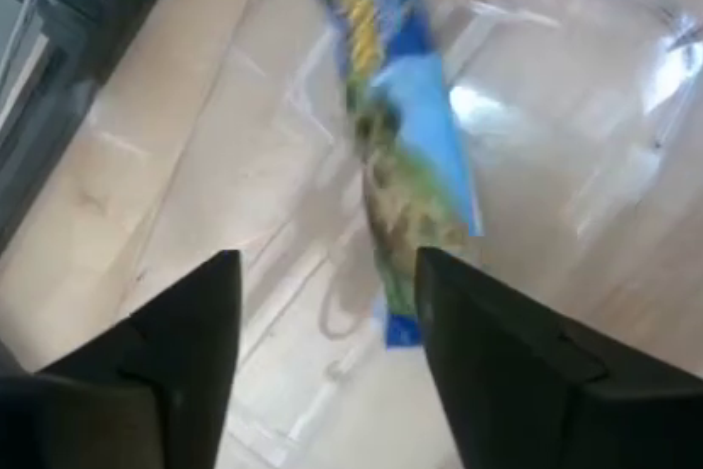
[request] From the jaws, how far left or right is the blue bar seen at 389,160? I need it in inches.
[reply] right 1
